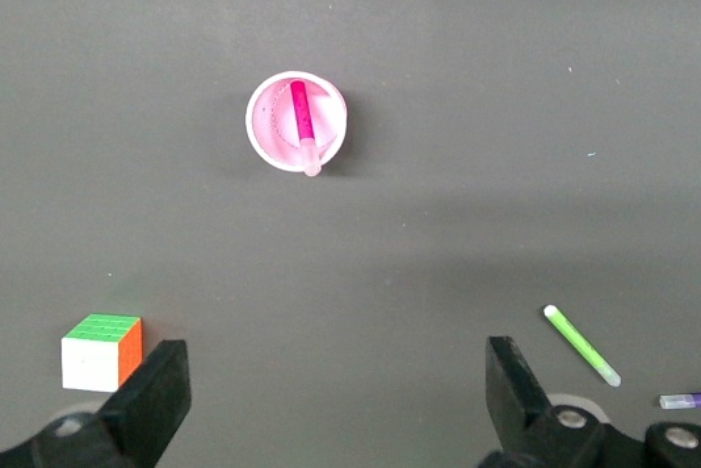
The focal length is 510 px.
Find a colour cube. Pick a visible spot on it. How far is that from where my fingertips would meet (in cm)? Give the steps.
Where the fingertips would meet: pixel (339, 371), depth ≈ 16.4 cm
Colour cube: pixel (104, 351), depth ≈ 54.5 cm
Ahead = object depth - fingertip depth = 54.5 - 16.4 = 38.1 cm
Right of the fingertips ≈ -27.8 cm
Down from the fingertips ≈ 12.4 cm
Distance = sqrt(ahead^2 + right^2 + down^2) = sqrt(38.1^2 + (-27.8)^2 + 12.4^2) = 48.8 cm
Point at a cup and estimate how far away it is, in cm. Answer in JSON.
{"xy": [271, 126], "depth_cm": 53.2}
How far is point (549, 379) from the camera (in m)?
0.615
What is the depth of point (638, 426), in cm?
62.7
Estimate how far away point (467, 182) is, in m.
0.568
